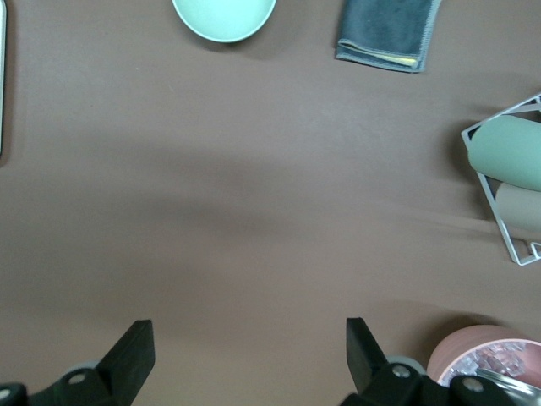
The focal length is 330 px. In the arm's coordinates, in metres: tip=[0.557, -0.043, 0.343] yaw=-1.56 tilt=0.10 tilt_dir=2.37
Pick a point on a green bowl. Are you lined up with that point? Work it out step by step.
Green bowl: at (218, 20)
Going straight down, the gripper lands at: (279, 201)
Offset right in the image ≈ -0.081 m
Offset up in the image ≈ 0.254 m
Image right, in the arm's axes = (cos(yaw), sin(yaw)) = (cos(-1.56), sin(-1.56)) = (0.011, -1.000)
Image up, in the arm's axes = (-sin(yaw), cos(yaw)) = (1.000, 0.011)
Move = offset right * image right + offset up * image up = -0.081 * (0.011, -1.000) + 0.254 * (1.000, 0.011) = (0.253, 0.084) m
New position = tip + move = (0.557, -0.043) + (0.253, 0.084) = (0.810, 0.041) m
Length of the move = sqrt(0.253^2 + 0.084^2) = 0.267 m
Lined up (within 0.02 m)? 0.267 >= 0.02, so no
